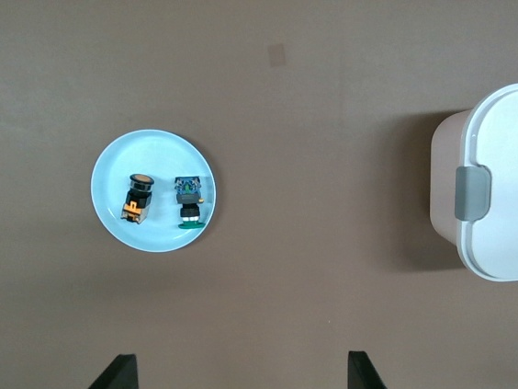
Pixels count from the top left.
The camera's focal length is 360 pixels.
Robot, is the orange switch near (138, 196) under 30 cm from your finger tips? Answer yes or no. Answer: No
so is the green-capped button near (188, 200) left of the tool tip or what
Answer yes or no. Answer: Yes
